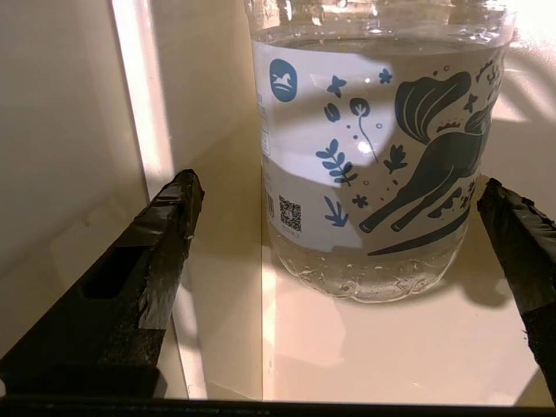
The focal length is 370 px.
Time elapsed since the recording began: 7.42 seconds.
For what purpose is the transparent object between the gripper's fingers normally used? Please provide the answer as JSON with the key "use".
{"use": "holding liquid"}
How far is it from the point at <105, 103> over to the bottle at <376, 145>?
Approx. 3.0 inches
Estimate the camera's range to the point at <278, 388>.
Approx. 10.9 inches
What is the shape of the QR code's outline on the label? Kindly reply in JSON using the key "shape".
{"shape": "square"}
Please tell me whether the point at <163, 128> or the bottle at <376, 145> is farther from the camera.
The point at <163, 128>
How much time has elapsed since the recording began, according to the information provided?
7.42 seconds
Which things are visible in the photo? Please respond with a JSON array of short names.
["clear plastic bottle", "printed label", "black gripper fingers", "pale surface", "pale upright panel"]
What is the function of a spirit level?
A spirit level shows whether a surface is perfectly horizontal or vertical.
